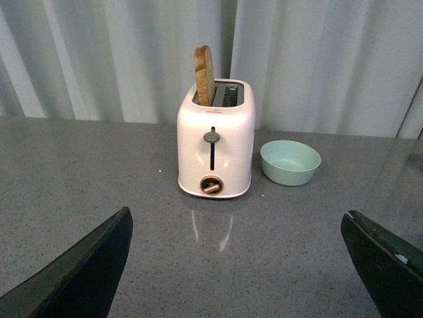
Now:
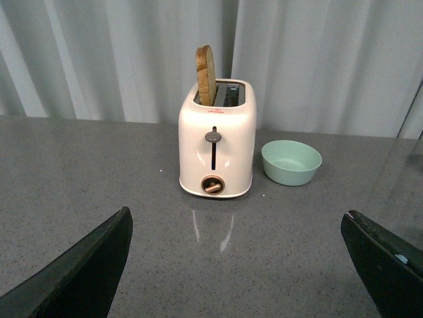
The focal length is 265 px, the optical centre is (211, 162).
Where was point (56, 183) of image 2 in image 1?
[55, 184]
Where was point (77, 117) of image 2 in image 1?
[76, 118]
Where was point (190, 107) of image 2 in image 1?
[188, 107]
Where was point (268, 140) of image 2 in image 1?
[267, 140]
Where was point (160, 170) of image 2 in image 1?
[159, 170]
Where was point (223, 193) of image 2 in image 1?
[221, 193]
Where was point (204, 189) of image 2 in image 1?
[203, 189]
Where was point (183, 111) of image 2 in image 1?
[181, 111]
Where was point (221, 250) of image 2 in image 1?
[220, 250]
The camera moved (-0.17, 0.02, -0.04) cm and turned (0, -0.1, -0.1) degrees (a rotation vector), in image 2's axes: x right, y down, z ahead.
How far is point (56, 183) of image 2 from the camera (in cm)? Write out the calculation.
Match in image 1: (55, 184)
Lens distortion: small
With the camera's turn undone = (55, 184) rotated by (0, 0.1, 0.1) degrees = (56, 184)
Disparity in y = 184 - 183 = 1 px, too small to triangulate
Estimated depth ≈ 51.8 cm
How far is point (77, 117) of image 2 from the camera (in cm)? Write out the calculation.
Match in image 1: (76, 118)
Lens distortion: small
With the camera's turn undone = (76, 118) rotated by (0, 0.1, 0.1) degrees = (77, 118)
Disparity in y = 118 - 117 = 1 px, too small to triangulate
Estimated depth ≈ 79.2 cm
